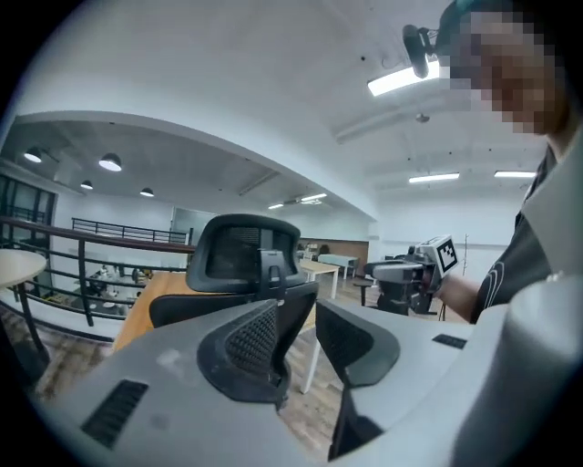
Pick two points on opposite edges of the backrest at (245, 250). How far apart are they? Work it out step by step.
Physical span ≈ 18.5 cm
Edge pixels: (245, 214), (245, 293)
Apparent span = 293 - 214 = 79 px
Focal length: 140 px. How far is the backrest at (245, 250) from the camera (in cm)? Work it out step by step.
Depth = focal length · physical span / apparent span = 140 · 18.5 / 79 = 32.8 cm
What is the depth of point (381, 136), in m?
2.333
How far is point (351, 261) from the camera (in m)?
4.803
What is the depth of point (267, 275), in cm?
29.3
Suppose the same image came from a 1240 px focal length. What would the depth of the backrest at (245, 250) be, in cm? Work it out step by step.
Depth = focal length · physical span / apparent span = 1240 · 18.5 / 79 = 290.4 cm
